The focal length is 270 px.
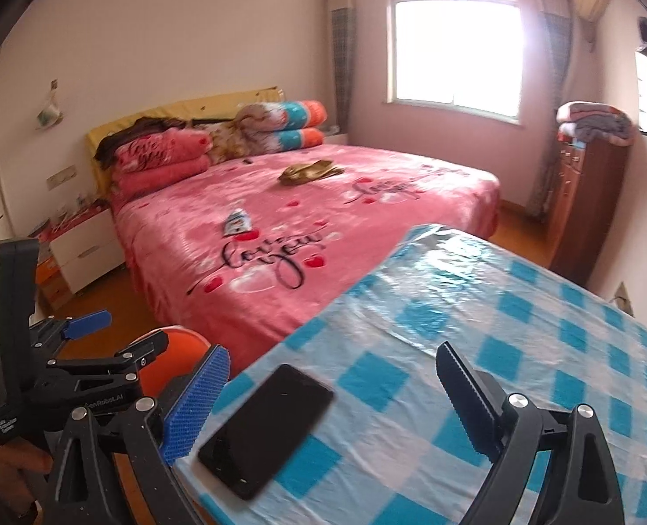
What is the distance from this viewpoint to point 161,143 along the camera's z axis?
130.1cm

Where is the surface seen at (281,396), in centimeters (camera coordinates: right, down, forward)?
(-4.1, 12.6, 23.2)

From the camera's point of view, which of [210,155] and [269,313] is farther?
[210,155]

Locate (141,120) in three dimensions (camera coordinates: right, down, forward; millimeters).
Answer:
(-1289, -1005, 1393)

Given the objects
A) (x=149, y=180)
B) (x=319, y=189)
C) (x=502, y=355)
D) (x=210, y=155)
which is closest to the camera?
(x=502, y=355)

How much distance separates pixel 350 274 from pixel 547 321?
0.398m

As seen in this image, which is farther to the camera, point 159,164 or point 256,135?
point 256,135

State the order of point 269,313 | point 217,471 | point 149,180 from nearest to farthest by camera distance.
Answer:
point 217,471, point 269,313, point 149,180

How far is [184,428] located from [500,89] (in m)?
2.967

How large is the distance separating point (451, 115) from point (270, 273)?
2600 mm

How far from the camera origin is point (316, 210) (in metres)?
0.900

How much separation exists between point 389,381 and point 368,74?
3.224 metres

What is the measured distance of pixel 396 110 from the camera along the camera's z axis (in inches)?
100.00

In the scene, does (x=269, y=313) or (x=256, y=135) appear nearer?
(x=269, y=313)

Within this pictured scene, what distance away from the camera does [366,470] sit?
0.174m

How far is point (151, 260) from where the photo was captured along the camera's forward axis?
798 millimetres

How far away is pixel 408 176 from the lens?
1239 mm

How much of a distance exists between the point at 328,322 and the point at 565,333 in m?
0.350

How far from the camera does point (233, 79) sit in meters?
1.999

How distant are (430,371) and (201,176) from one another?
169.9 centimetres

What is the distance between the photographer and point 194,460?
0.173 meters

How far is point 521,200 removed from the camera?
6.792 ft

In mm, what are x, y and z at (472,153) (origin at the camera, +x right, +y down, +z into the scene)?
(1462, -1098, 2236)
